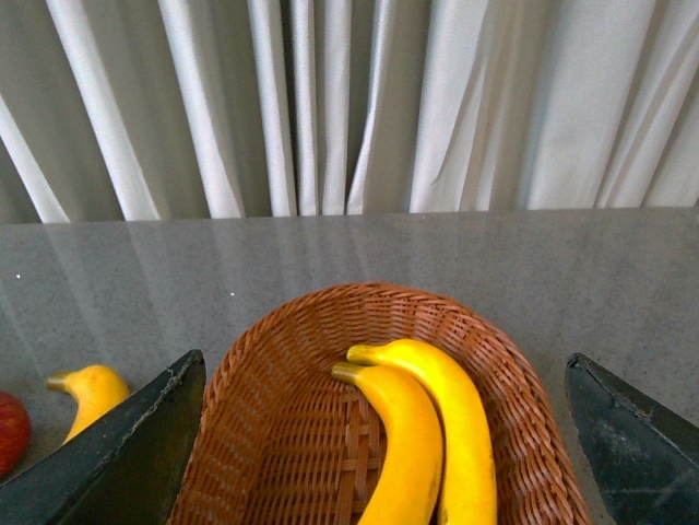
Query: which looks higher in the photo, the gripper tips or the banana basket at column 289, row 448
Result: The gripper tips are higher in the photo.
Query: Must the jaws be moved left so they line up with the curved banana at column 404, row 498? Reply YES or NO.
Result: NO
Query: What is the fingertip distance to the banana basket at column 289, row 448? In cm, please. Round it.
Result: roughly 26 centimetres
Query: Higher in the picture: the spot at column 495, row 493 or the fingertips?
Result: In the picture, the fingertips appear higher than the spot at column 495, row 493.
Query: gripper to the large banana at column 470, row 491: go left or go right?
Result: Right, no doubt.
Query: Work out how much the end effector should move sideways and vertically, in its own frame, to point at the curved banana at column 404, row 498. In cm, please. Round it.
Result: Go 2 centimetres to the right and 17 centimetres down.
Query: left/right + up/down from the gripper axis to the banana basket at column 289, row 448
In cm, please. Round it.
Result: Aligning the claw with the banana basket at column 289, row 448 in the gripper frame takes 5 centimetres to the left and 21 centimetres down.
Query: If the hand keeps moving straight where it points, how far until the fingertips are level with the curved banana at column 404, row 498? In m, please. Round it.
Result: About 0.07 metres, forward only.
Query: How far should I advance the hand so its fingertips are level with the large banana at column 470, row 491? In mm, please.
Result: Roughly 79 millimetres.
